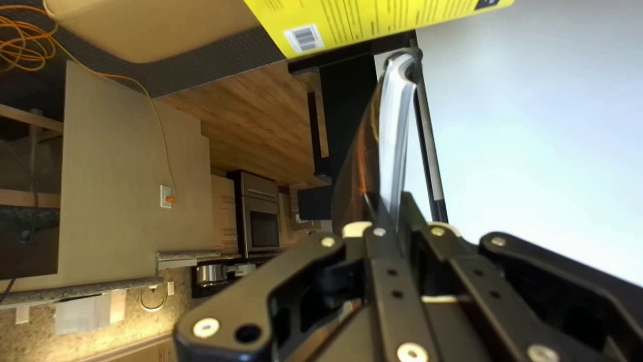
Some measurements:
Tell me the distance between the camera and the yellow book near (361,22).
0.32 metres.
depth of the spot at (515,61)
1.30 metres.
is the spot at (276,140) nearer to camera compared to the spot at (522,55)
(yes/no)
No.
